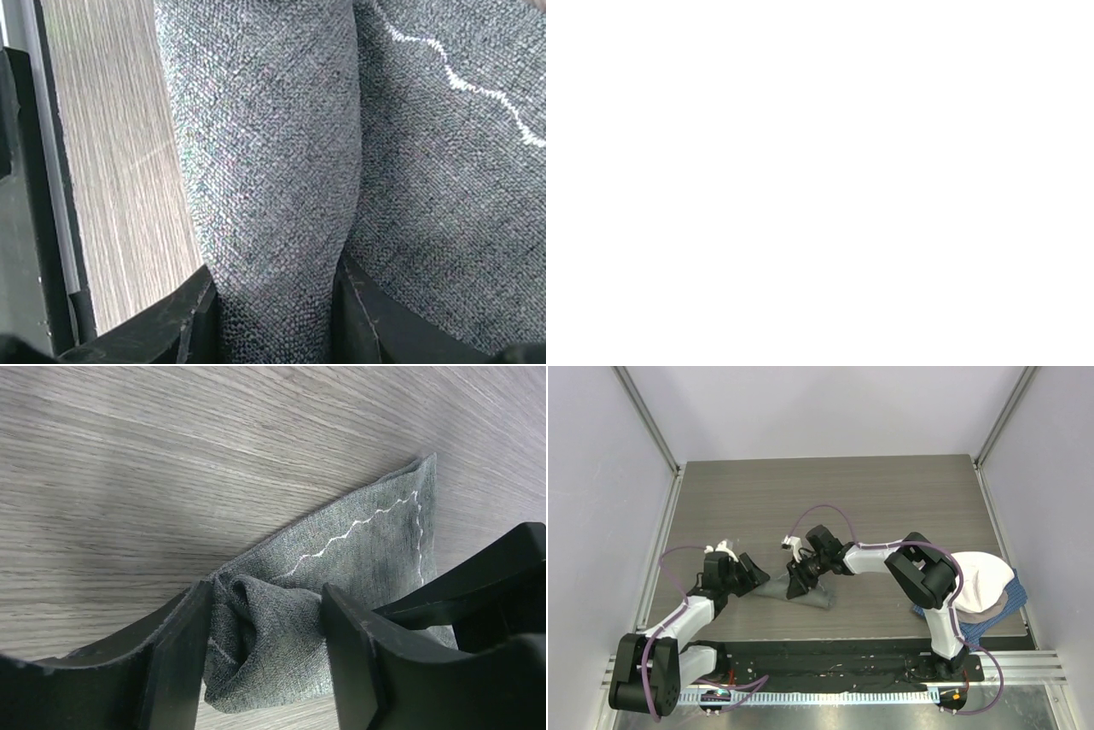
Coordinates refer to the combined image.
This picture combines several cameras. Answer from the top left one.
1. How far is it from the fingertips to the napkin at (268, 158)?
0.044m.
